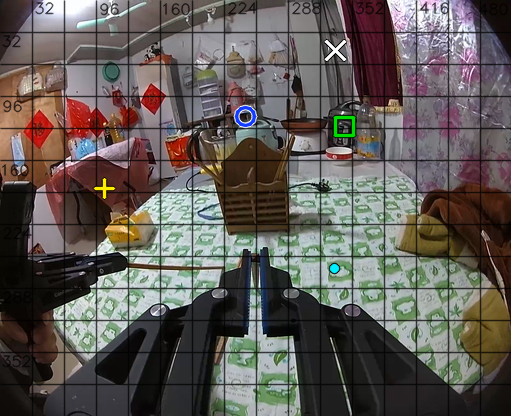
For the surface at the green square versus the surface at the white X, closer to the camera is the surface at the green square.
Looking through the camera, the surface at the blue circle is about 2.08 metres away.
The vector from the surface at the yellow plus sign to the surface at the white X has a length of 2.67 metres.
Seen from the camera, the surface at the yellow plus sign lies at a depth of 1.32 metres.
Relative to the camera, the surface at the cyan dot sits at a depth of 0.31 metres.
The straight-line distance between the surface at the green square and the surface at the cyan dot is 0.78 metres.
